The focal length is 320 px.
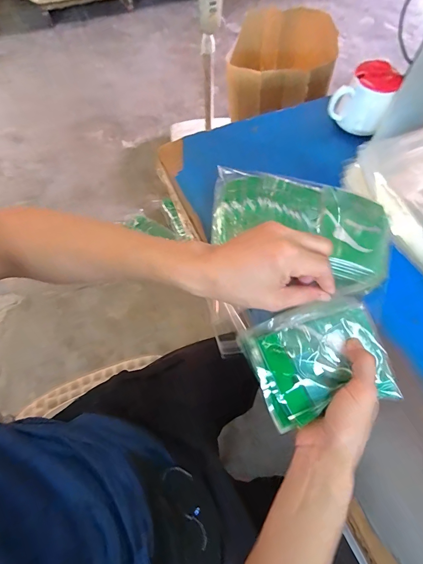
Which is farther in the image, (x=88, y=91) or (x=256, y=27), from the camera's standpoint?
(x=88, y=91)

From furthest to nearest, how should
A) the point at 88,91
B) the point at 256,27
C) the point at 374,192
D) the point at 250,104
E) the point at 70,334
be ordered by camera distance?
the point at 88,91 → the point at 70,334 → the point at 256,27 → the point at 250,104 → the point at 374,192

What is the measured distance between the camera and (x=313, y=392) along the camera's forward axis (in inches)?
12.25

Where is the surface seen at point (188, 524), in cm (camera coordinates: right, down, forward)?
(-3.1, 33.9, 42.3)

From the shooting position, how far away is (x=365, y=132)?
586 millimetres

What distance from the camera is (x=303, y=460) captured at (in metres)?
0.286

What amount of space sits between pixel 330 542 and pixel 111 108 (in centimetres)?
201.8

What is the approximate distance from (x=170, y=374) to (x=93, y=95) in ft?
5.853

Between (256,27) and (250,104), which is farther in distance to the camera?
(256,27)

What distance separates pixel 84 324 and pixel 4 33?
1.938 metres

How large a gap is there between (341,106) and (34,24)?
2268mm

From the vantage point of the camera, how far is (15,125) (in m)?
1.636

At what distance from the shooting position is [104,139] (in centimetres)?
171.3

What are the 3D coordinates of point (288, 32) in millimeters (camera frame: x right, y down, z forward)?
(239, -761, 995)

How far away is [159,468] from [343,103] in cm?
68.9

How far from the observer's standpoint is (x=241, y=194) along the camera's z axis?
48.5cm

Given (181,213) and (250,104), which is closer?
(181,213)

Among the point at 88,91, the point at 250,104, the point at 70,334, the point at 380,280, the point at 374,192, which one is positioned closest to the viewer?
the point at 380,280

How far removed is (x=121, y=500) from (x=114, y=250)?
0.970ft

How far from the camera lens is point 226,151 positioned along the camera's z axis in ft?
2.022

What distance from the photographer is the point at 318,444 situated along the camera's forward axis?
0.283m

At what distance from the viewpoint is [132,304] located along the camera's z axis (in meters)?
1.266

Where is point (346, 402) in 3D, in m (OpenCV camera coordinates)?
(0.129, 0.115, 0.287)
